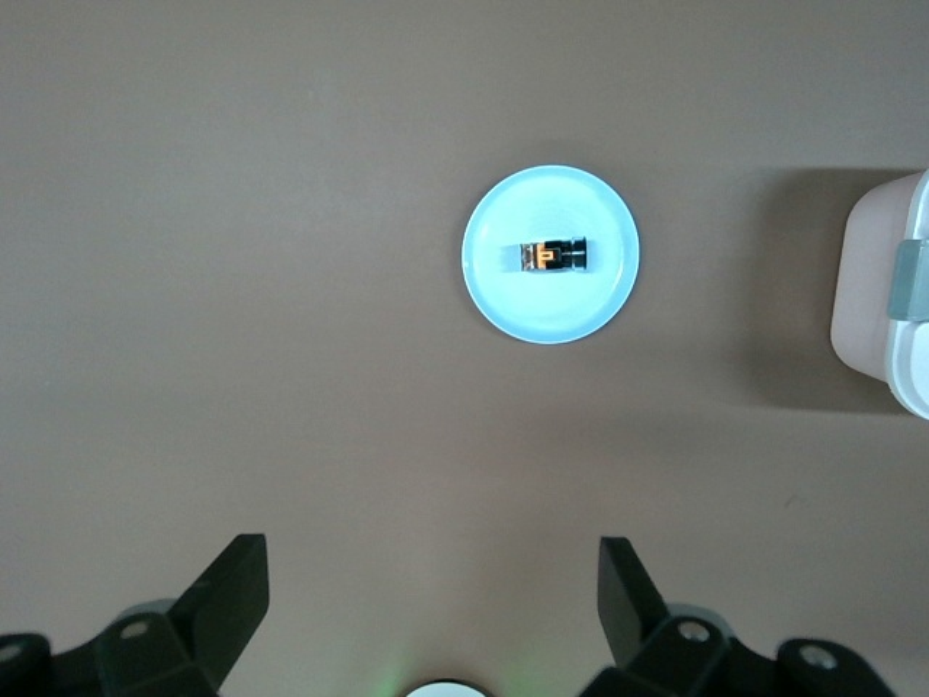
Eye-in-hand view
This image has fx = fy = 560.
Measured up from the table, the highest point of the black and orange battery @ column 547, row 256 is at 0.04 meters.
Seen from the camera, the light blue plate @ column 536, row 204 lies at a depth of 0.59 meters.
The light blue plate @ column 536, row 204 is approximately 0.18 meters in width.
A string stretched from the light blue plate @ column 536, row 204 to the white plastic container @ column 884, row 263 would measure 0.32 meters.
